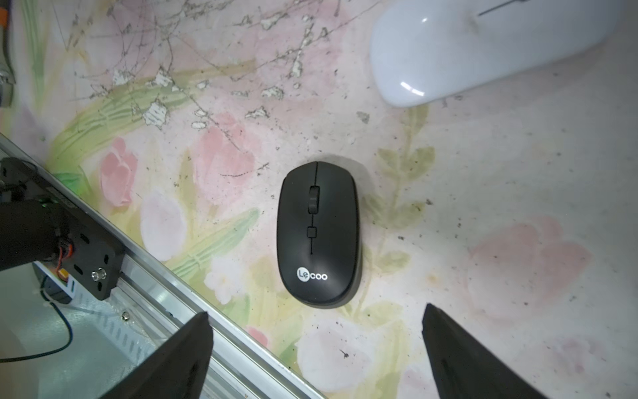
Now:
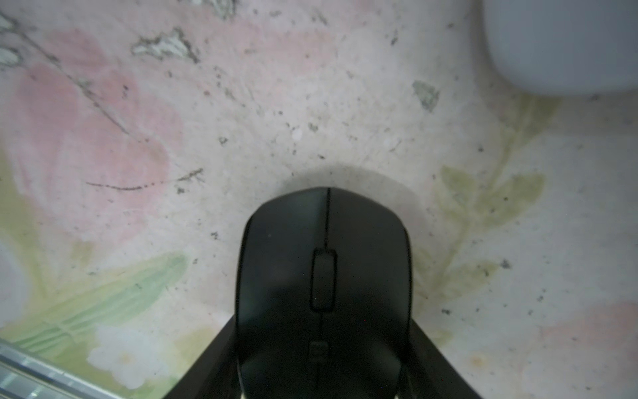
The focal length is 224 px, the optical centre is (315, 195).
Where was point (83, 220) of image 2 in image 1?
[216, 193]
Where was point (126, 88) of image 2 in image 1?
[241, 131]
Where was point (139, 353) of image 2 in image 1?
[230, 276]
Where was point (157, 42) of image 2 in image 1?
[254, 112]
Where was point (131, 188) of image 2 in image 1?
[238, 175]
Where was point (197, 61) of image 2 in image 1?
[268, 117]
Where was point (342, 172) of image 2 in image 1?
[330, 157]
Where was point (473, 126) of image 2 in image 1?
[388, 127]
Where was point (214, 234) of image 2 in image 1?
[272, 196]
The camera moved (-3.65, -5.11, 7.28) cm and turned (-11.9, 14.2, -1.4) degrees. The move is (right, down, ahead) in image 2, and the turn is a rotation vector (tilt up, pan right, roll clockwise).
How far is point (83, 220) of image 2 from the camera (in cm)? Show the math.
Match in image 1: (216, 193)
Lens distortion: small
Corrected for the turn = (216, 193) rotated by (11.9, -14.2, 1.4) degrees = (136, 137)
Disparity in y = 137 - 220 = -83 px
Pixels from centre = 137 - 195 = -58 px
Depth = (focal length * move down - pixels from centre * move ahead) / disparity = (224 * (-5.11) - (-58) * 7.28) / (-83) = (-1144.64 - (-422.24)) / (-83) = -722.4 / (-83) = 8.7 cm
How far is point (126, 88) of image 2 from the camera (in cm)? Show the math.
Match in image 1: (241, 131)
Lens distortion: small, but non-square pixels can throw off triangulation
Estimated depth ≈ 7.3 cm
